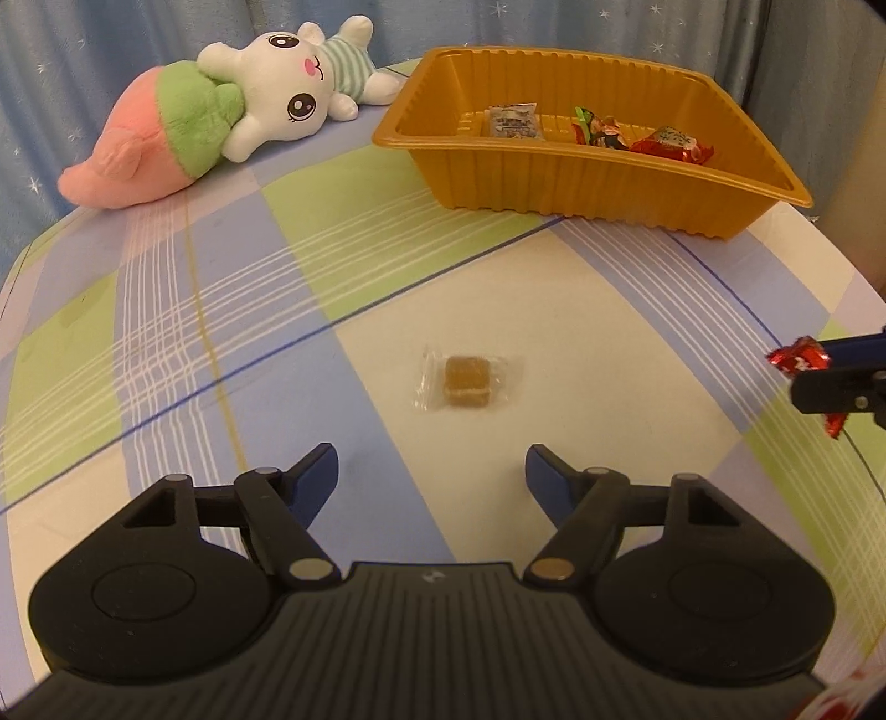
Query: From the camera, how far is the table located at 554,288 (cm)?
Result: 22.2
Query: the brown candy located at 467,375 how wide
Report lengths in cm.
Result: 2.2
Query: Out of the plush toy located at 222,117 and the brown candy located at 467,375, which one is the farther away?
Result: plush toy
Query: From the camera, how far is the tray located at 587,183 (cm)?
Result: 21.4
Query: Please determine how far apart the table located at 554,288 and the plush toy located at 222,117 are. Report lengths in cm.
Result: 31.9
